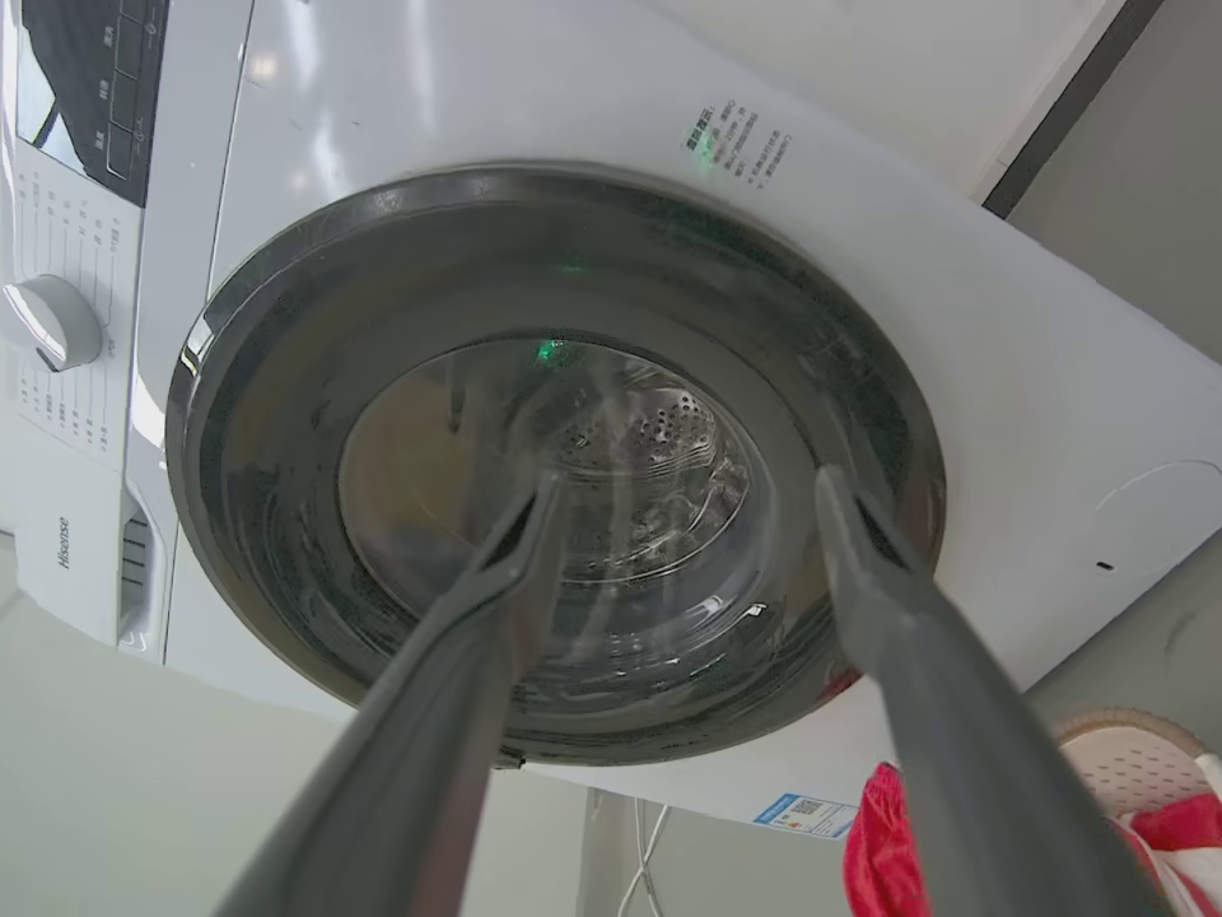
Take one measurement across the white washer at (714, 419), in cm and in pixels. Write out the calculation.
Actual size ≈ 84.7 cm
Edge pixels: (14, 239), (1197, 544)
Apparent size = √((1197 - 14)² + (544 - 239)²) = 1222 px
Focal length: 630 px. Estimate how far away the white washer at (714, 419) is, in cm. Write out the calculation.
Distance from the camera = focal length · actual size / apparent size = 630 · 84.7 / 1222 = 43.7 cm
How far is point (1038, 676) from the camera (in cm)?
55.9
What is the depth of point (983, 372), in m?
0.40
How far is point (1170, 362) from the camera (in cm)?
40.4
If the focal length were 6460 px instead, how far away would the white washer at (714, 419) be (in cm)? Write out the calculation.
Distance from the camera = focal length · actual size / apparent size = 6460 · 84.7 / 1222 = 447.8 cm
